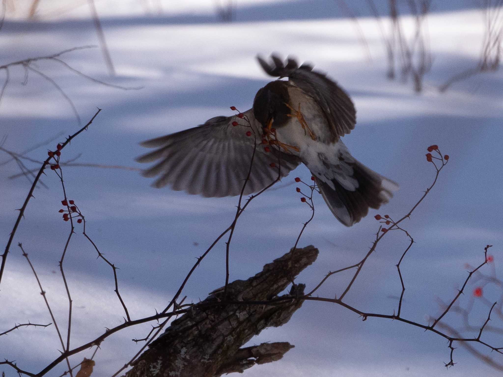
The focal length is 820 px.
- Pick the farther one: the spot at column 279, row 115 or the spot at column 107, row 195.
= spot at column 107, row 195
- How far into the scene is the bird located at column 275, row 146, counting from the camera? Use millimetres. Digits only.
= 894
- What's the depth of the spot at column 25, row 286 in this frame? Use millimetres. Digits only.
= 751
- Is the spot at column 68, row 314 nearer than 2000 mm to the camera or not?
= yes
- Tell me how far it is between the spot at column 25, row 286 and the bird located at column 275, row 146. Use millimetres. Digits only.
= 306
